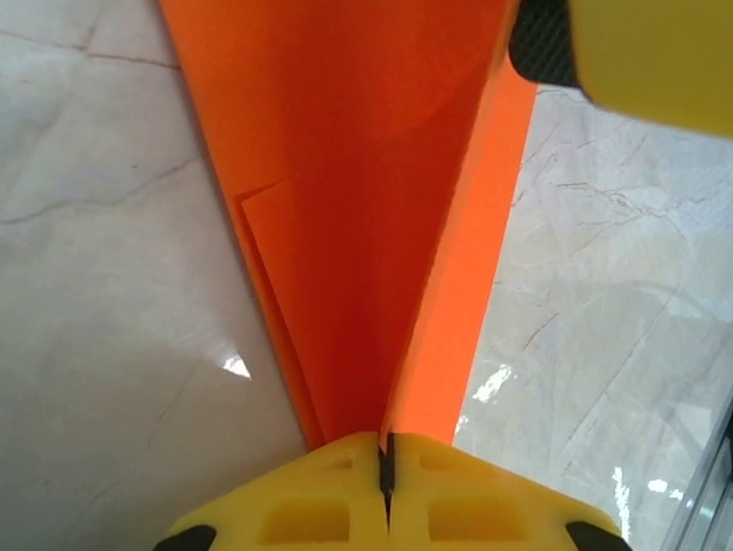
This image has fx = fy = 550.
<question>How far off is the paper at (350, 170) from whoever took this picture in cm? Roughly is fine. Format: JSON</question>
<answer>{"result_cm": 8}</answer>
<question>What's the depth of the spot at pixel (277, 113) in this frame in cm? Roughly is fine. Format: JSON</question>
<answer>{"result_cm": 8}</answer>
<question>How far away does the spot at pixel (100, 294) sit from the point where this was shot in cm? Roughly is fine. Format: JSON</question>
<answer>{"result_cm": 7}</answer>
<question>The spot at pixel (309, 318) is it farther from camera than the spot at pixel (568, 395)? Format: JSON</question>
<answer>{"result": false}</answer>
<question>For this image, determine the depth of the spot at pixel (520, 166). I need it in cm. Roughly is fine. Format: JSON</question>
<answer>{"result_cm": 13}</answer>
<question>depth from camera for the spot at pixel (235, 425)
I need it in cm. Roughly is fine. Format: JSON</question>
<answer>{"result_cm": 8}</answer>
